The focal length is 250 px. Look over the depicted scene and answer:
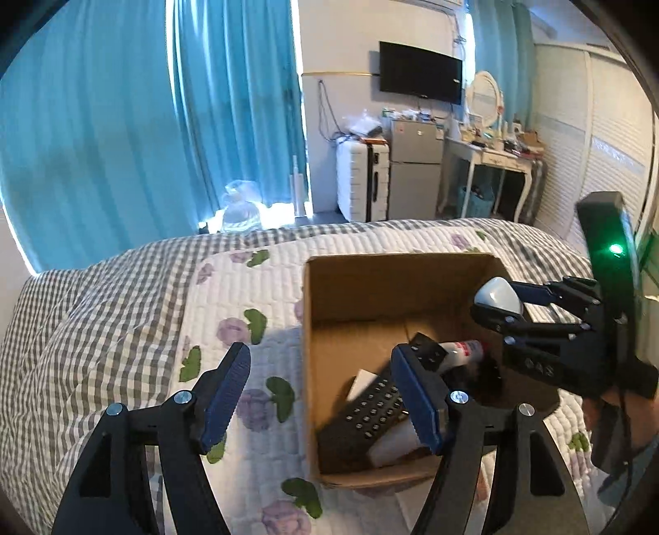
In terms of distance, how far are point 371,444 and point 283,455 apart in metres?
0.084

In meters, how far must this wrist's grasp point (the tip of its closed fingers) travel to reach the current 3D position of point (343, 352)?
0.157

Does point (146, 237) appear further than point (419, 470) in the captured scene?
Yes

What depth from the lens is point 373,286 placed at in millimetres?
260

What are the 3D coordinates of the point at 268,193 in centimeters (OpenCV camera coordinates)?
(-42.7, -73.2, 199.0)

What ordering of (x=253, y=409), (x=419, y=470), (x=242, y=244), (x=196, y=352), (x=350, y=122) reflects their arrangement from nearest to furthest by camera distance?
(x=419, y=470) < (x=253, y=409) < (x=196, y=352) < (x=242, y=244) < (x=350, y=122)

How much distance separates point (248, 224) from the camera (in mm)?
1362

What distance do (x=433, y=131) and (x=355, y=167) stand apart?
624mm

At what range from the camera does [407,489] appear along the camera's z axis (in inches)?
6.44

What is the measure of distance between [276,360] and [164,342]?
5.46 inches

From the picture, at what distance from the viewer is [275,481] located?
17.5 centimetres

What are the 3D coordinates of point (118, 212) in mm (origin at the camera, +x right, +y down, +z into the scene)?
(-917, -318, 856)

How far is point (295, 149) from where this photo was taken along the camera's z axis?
1798 millimetres

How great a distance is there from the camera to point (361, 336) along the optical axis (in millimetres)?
292

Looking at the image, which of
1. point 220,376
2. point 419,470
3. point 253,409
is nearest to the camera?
point 220,376

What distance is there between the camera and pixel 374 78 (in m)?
1.393

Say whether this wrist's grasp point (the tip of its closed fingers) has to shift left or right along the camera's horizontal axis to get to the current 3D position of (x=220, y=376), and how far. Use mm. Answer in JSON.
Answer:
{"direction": "left", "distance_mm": 37}

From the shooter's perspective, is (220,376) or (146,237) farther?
(146,237)

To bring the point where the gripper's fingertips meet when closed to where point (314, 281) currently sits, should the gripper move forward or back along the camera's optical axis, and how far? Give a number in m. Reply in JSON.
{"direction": "forward", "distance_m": 0.115}

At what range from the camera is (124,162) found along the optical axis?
85.2 centimetres

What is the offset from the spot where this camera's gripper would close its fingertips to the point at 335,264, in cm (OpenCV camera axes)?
(1.5, -5.1, 10.2)

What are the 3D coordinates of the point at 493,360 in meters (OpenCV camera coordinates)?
(0.198, 0.090, 0.230)

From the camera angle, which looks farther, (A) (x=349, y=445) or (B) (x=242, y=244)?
(B) (x=242, y=244)

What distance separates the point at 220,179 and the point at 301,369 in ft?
6.576

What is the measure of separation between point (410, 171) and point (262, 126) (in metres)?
1.140

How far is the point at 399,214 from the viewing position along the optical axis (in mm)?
1732

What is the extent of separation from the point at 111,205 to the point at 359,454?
4.103ft
